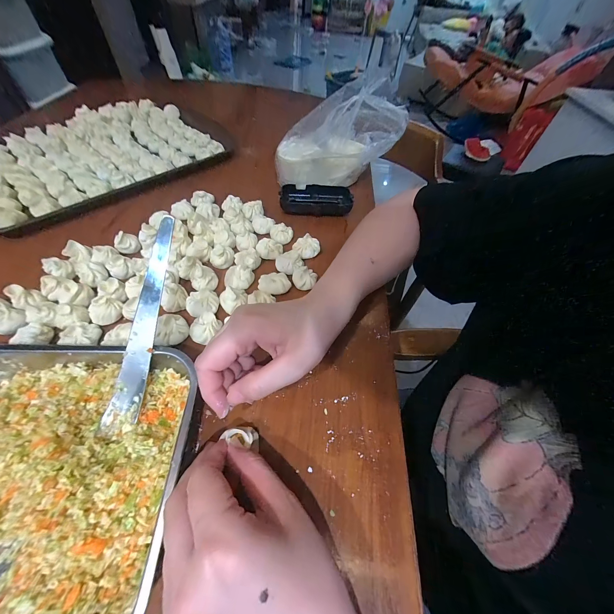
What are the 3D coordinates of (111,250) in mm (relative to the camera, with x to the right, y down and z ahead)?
(-238, -69, 316)

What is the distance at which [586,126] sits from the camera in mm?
1173

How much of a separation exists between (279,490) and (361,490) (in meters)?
0.077

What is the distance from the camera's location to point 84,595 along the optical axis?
15.4 centimetres

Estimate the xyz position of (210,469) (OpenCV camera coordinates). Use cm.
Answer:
(-5.9, 9.9, 15.7)

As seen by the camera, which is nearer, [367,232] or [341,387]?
[341,387]

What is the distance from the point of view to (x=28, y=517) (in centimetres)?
16.5

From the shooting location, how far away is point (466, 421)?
28.0cm

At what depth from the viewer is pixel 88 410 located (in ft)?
0.704

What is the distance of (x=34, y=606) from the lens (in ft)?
0.476

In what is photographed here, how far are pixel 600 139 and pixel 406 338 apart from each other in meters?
1.577

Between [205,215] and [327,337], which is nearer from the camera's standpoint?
[327,337]

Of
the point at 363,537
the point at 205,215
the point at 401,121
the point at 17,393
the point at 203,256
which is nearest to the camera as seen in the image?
the point at 363,537

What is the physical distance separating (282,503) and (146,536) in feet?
0.318

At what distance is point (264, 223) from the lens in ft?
1.191

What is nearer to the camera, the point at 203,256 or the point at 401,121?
the point at 203,256

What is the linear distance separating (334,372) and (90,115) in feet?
2.198

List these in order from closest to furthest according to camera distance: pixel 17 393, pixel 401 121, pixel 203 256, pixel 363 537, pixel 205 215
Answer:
pixel 363 537, pixel 17 393, pixel 203 256, pixel 205 215, pixel 401 121

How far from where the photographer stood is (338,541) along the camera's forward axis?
0.188 metres

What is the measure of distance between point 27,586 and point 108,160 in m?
0.521

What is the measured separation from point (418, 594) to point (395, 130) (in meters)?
0.546

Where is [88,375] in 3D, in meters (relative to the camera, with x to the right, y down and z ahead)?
(-0.187, 0.059, 0.221)

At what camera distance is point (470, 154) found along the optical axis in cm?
157.9
